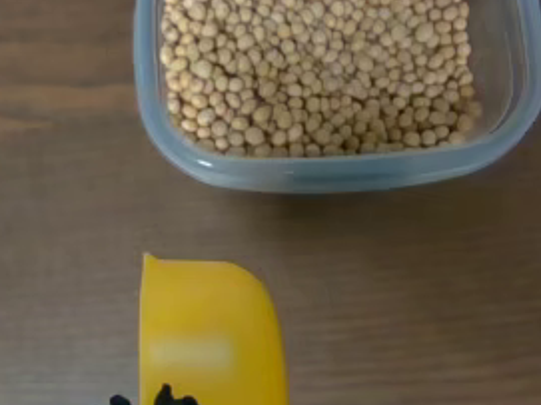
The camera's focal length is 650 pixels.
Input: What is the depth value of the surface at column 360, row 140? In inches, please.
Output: Around 11.6 in.
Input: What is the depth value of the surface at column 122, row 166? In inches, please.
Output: Around 12.9 in.
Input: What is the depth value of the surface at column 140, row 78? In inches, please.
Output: Around 10.4 in.
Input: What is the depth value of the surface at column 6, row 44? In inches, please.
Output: Around 13.2 in.
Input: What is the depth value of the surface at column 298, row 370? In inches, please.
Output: Around 12.4 in.
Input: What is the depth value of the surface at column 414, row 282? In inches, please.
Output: Around 13.1 in.
